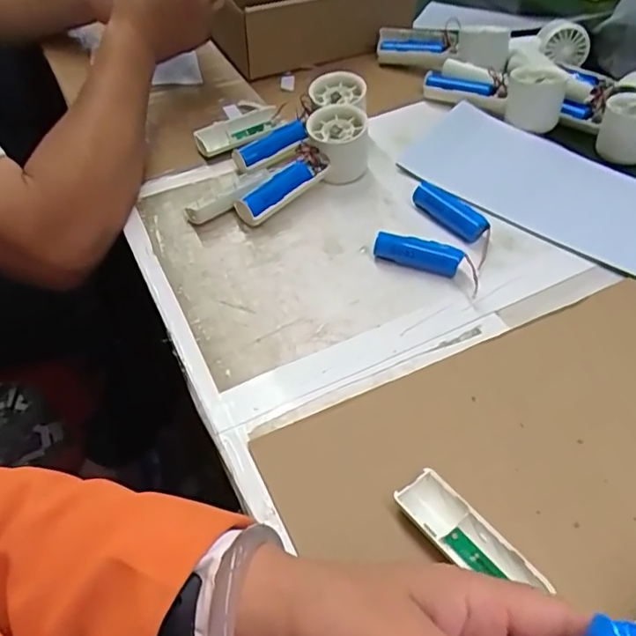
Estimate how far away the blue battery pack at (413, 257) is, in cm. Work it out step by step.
Edge pixels: (374, 243), (459, 264)
Real size ≈ 7.4 cm
Size in the image = √((459 − 374)² + (264 − 243)²) = 88 px
Focal length ≈ 580 px
Distance from the camera = focal length × real size / size in the image = 580 × 7.4 / 88 = 48.8 cm
